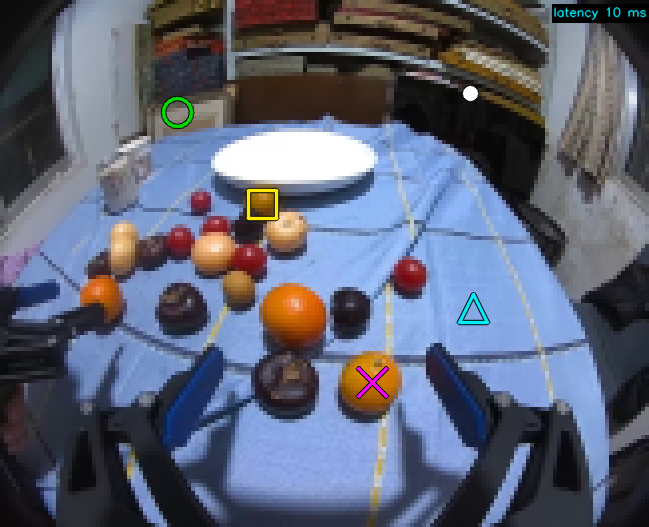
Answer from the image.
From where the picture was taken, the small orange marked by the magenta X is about 12.3 cm away.
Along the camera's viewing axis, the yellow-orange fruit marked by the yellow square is 25.0 cm out.
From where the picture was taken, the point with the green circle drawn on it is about 106.0 cm away.
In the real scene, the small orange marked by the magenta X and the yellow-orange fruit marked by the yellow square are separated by 20.5 cm, point to point.
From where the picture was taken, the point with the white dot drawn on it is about 84.4 cm away.
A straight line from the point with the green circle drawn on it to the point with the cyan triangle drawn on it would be 167.9 cm long.
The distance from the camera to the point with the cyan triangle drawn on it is 19.9 cm.
